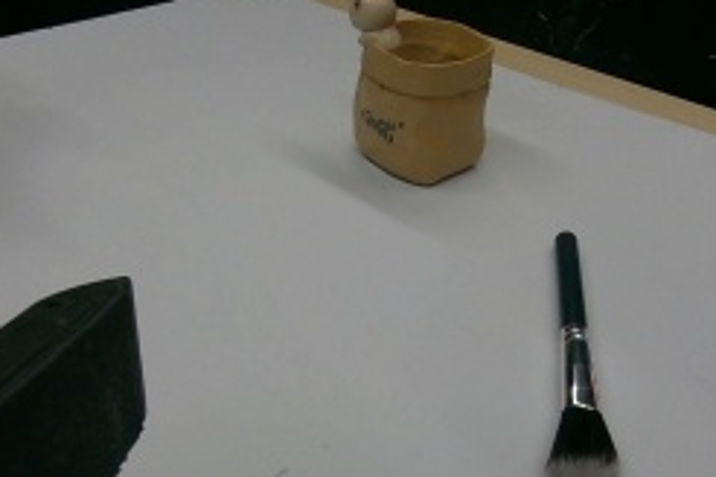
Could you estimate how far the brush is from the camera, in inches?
10.3 inches.
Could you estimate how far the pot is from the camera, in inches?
13.6 inches.
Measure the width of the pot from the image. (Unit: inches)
3.0 inches.
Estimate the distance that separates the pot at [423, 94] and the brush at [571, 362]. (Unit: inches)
6.6 inches.
